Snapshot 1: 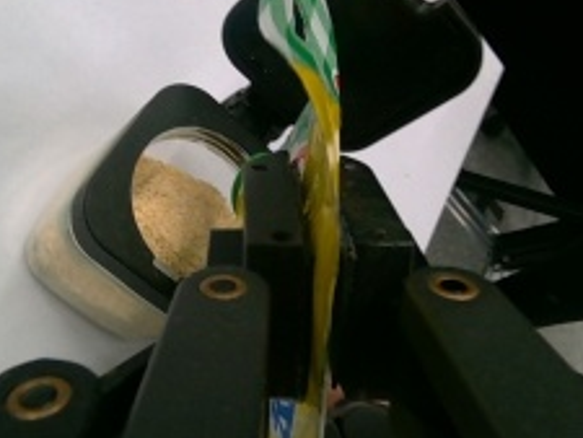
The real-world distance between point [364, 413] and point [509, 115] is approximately 1.335 meters.
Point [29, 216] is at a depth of 0.236 meters.
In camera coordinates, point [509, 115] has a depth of 1.376 meters.
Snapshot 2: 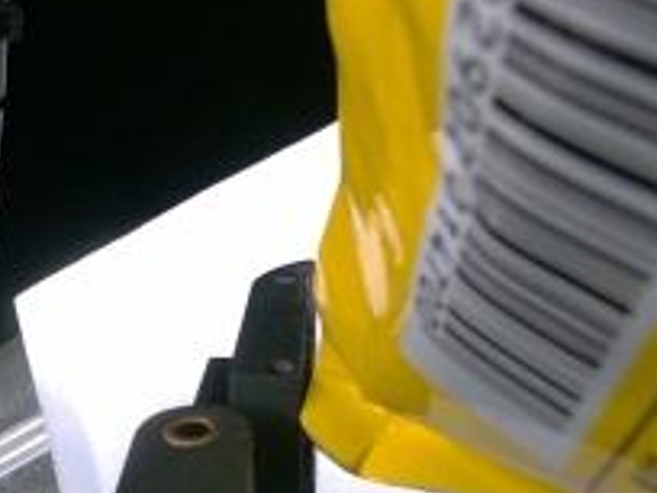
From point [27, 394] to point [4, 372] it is 0.093 meters.
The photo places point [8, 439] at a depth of 1.195 meters.
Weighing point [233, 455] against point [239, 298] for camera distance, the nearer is point [233, 455].
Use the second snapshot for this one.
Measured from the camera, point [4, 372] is 1.319 meters away.
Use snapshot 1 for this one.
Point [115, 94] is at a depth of 0.274 meters.
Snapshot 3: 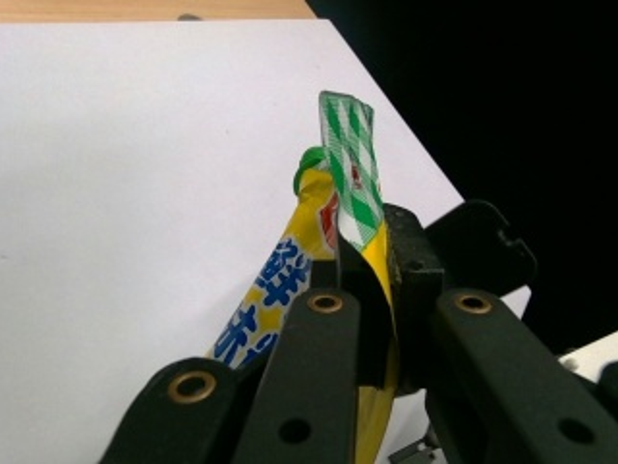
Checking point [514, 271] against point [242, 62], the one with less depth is point [514, 271].
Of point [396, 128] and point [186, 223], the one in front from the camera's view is point [186, 223].
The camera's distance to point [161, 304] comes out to 0.284 meters.
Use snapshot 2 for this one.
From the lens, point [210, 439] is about 0.073 meters away.
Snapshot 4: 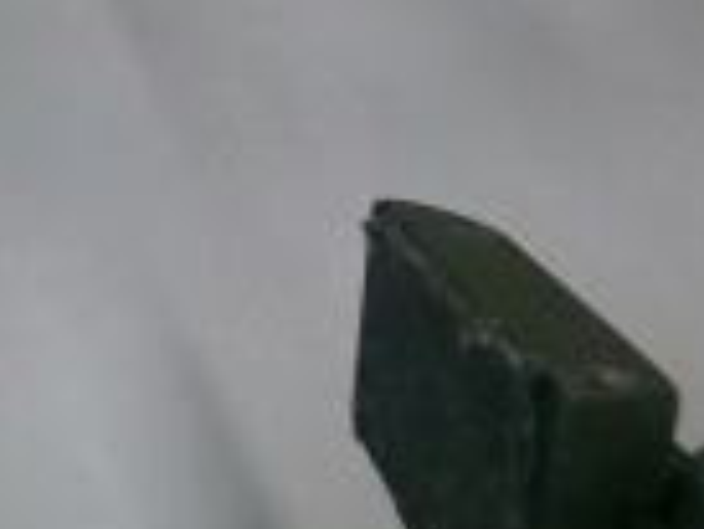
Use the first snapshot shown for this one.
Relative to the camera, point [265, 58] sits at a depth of 0.202 meters.
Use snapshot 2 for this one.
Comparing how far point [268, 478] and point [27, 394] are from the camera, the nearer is point [268, 478].
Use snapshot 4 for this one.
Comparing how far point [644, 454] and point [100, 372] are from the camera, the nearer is point [644, 454].
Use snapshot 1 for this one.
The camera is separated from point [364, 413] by 0.175 meters.
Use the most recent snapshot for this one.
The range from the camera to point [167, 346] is 0.170 meters.
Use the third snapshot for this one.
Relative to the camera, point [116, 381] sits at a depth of 0.248 meters.
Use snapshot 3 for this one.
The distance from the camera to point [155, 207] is 0.313 meters.
